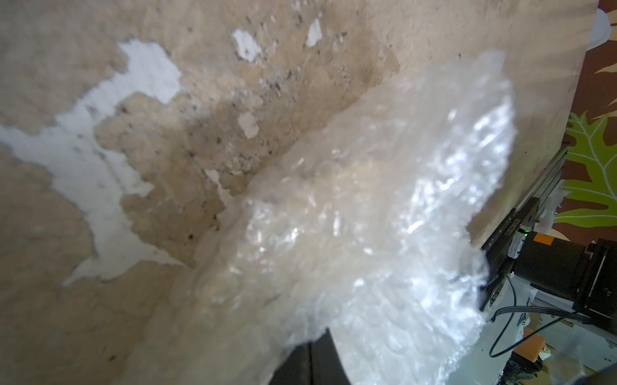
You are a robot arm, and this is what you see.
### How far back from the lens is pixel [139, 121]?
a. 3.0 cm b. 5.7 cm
b. 5.7 cm

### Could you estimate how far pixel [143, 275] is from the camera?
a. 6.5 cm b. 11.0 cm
a. 6.5 cm

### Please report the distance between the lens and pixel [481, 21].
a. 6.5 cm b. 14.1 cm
b. 14.1 cm

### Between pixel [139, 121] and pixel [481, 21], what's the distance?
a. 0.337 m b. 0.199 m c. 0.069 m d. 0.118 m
b. 0.199 m

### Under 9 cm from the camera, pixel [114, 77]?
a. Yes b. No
a. Yes

